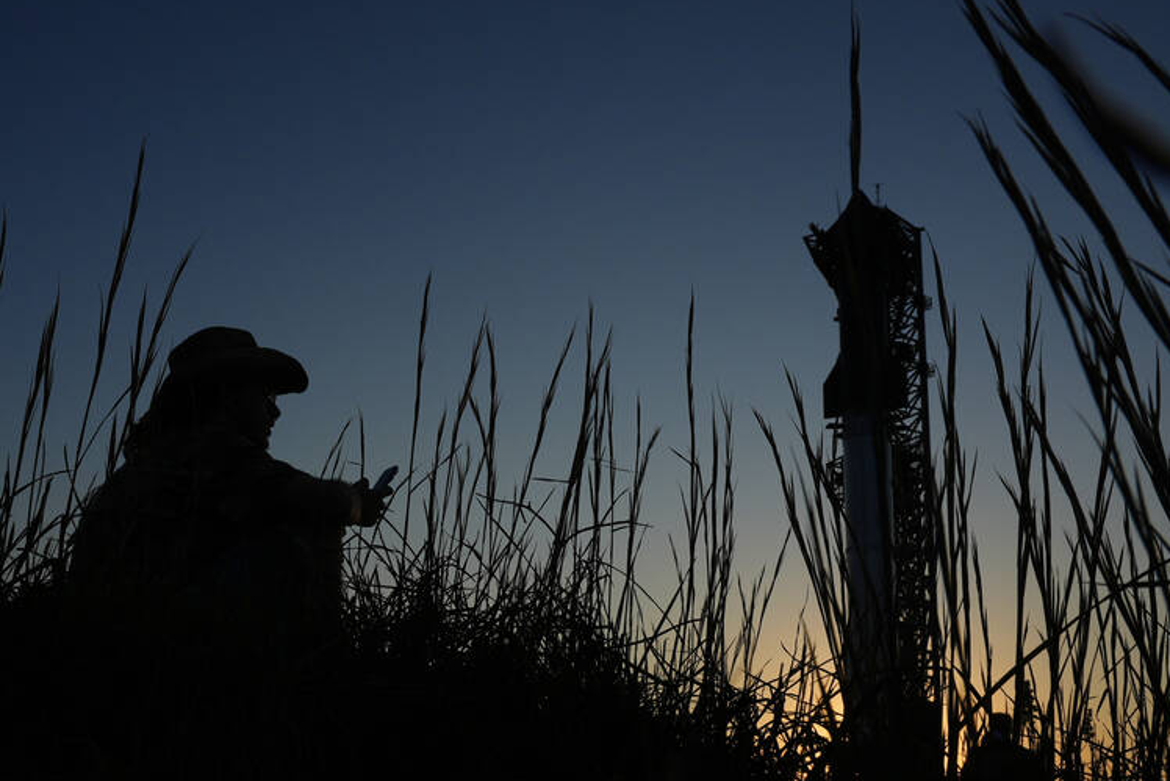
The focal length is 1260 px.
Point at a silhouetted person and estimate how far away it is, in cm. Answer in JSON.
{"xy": [219, 504], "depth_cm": 293.3}
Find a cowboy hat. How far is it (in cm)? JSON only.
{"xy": [233, 362], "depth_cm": 332.3}
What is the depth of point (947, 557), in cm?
124.1
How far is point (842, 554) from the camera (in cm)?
132.4
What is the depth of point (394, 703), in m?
1.68
